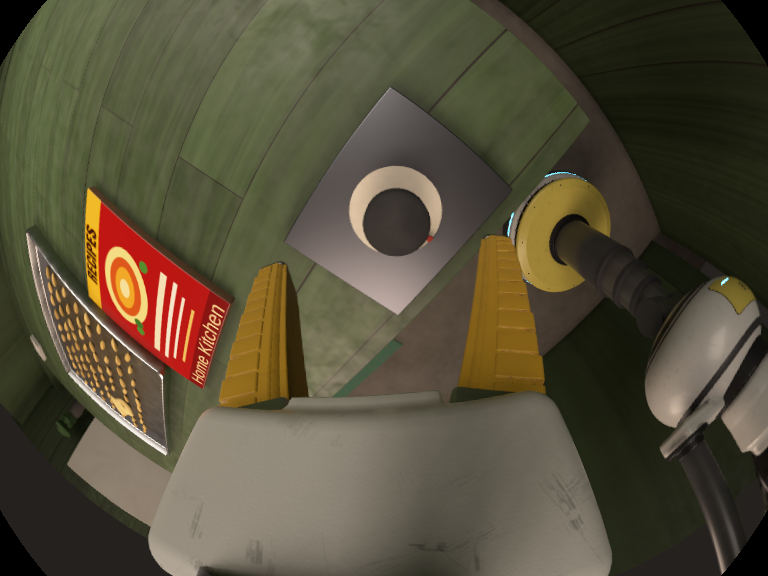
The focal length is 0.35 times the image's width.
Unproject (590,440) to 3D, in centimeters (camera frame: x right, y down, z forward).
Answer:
(98.7, 72.9, 85.9)

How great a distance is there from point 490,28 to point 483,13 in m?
0.02

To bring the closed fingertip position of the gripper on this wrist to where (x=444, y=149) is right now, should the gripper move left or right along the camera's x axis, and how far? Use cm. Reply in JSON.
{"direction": "right", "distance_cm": 6.4}

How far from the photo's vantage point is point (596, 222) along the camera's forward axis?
74.5cm

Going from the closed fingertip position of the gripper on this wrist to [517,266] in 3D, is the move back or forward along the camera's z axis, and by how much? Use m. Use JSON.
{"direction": "back", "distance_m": 0.057}

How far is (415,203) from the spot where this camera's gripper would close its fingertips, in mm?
92

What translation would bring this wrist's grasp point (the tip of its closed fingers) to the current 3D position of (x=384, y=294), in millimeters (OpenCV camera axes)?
(1, 22, 176)

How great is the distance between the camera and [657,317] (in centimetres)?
35.6

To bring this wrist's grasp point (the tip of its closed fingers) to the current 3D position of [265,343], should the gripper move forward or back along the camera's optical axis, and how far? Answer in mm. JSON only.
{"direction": "back", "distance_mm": 78}

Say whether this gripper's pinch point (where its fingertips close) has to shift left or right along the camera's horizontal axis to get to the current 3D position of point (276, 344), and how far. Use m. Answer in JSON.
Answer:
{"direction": "left", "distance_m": 0.039}

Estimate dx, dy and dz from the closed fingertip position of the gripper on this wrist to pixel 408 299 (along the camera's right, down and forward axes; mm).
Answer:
(32, 29, 179)

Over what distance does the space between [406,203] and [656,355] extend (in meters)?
0.53

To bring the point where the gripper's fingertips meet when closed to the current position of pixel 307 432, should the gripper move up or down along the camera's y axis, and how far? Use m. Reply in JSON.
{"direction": "down", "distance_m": 0.042}

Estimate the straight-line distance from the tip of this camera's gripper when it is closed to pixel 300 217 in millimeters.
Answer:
175

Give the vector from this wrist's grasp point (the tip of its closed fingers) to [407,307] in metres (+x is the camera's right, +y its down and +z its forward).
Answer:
(0.033, 0.041, 0.207)

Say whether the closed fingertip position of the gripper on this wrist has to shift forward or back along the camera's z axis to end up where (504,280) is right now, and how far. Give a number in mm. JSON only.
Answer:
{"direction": "back", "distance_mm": 65}

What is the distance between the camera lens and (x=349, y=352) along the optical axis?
42.1 cm

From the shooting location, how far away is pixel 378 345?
0.41 m

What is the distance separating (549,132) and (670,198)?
51.15 inches

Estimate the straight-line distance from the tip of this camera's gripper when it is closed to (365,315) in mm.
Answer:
224
